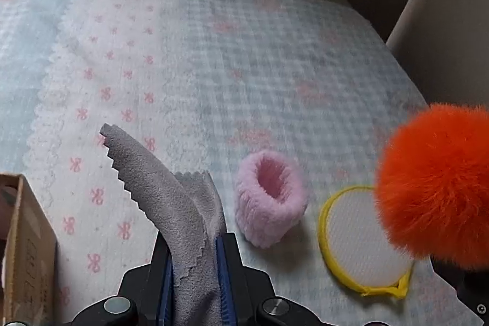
Prompt: Is the pink fuzzy cuff less than 8 cm in width? Write 1 for yes and 0 for no.
Response: 1

Prompt: For the orange fluffy pom-pom, the stationary target, which direction must the grey cloth at column 183, row 203 be moved horizontally in the image?
Response: right

Prompt: For the grey cloth at column 183, row 203 to end up at the pink fuzzy cuff, does it shift right or left?
Response: right

